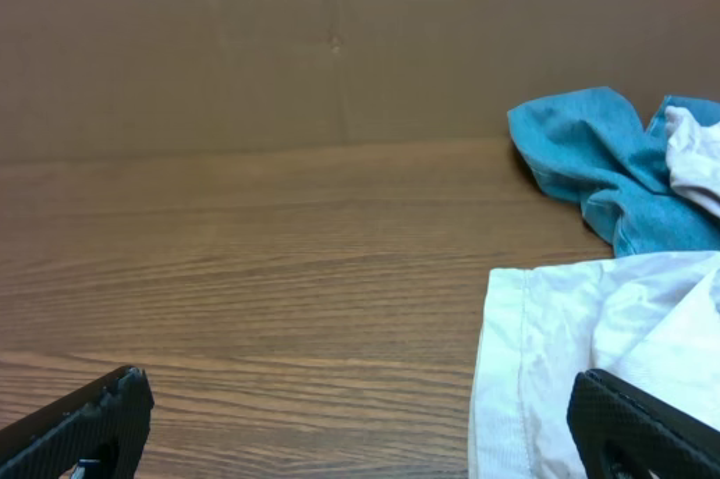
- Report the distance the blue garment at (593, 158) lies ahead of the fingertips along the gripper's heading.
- Approx. 35.3 cm.
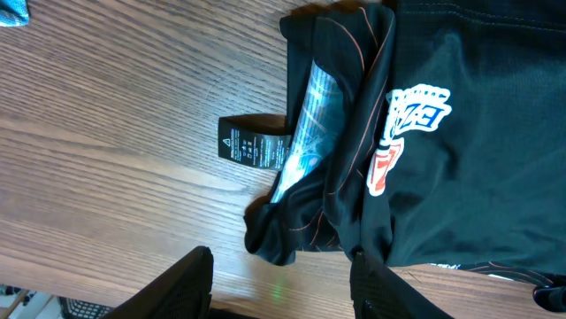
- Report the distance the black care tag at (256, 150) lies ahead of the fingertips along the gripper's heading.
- Approx. 9.1 cm.
